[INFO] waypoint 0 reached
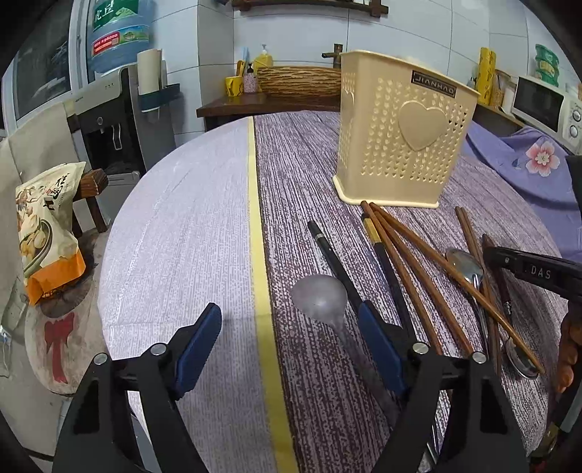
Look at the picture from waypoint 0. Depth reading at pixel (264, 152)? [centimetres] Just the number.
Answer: 31.9
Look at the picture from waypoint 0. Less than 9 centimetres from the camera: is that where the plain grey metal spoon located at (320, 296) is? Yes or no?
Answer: No
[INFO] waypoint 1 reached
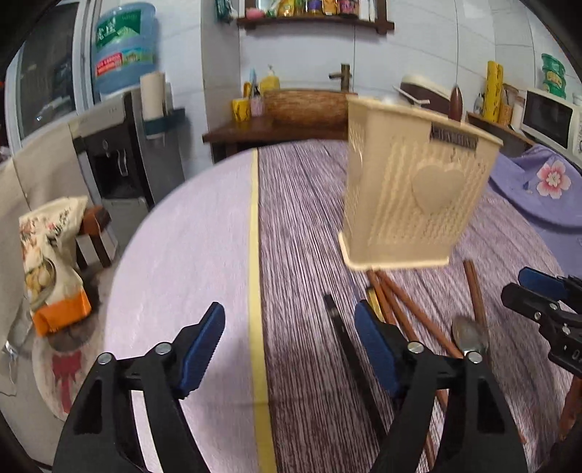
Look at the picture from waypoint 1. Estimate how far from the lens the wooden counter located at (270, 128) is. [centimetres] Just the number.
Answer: 72.9
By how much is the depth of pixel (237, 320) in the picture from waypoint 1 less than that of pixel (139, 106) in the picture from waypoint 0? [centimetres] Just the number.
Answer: 35.3
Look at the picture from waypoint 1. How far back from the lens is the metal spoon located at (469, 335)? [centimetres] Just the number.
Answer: 13.8
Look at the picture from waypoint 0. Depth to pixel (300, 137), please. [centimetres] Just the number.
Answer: 36.8
